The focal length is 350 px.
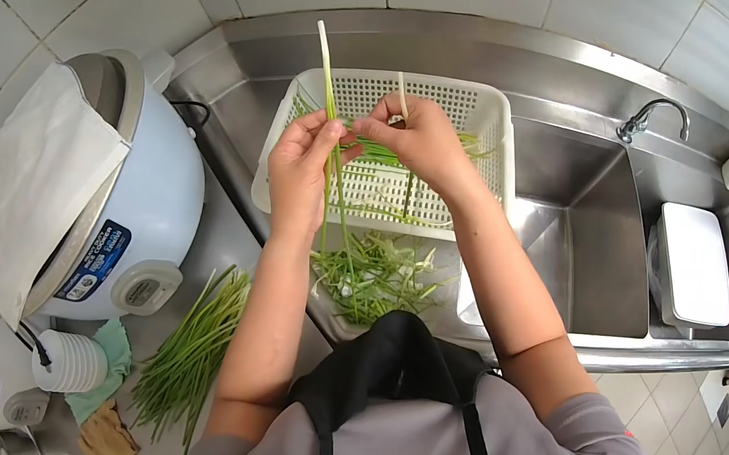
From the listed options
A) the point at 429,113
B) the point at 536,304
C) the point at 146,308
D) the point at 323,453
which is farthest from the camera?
the point at 146,308

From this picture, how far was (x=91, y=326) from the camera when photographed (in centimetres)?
52.3

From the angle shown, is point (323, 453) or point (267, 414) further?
point (267, 414)

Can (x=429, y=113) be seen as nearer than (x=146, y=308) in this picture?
Yes

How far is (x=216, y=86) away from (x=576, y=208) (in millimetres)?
1029

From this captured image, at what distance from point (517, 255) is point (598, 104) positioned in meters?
0.635

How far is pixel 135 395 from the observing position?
466mm

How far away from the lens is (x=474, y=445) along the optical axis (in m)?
0.201

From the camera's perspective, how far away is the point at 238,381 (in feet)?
1.039

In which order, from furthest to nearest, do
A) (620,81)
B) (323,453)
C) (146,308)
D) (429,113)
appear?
(620,81), (146,308), (429,113), (323,453)

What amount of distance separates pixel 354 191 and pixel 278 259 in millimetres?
339

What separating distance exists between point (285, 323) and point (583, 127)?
73.4 centimetres

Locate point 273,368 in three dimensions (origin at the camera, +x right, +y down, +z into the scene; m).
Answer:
(-0.092, 0.142, 0.326)

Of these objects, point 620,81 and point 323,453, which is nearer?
point 323,453

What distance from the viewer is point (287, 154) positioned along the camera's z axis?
319mm

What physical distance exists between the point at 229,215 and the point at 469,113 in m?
0.514

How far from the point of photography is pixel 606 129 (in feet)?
2.111

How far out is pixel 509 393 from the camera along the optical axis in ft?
0.803

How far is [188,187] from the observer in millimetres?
509

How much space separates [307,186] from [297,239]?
0.162 ft

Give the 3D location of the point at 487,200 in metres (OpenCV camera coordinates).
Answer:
(0.108, -0.026, 0.295)

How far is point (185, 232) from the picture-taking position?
1.691 ft

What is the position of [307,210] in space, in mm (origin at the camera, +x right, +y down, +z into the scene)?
(-51, -16, 316)
